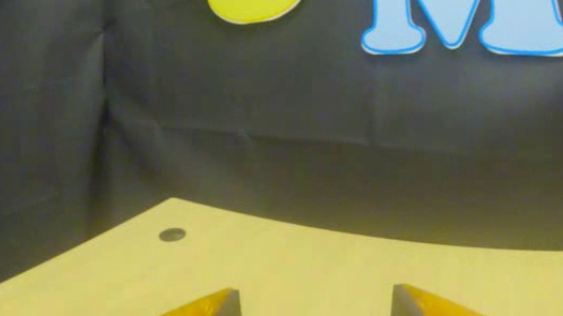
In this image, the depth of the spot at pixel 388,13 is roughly 20.7 inches.
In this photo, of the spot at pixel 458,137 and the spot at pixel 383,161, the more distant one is the spot at pixel 383,161.
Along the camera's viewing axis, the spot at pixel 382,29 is 21.4 inches out.
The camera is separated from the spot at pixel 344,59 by 23.9 inches.
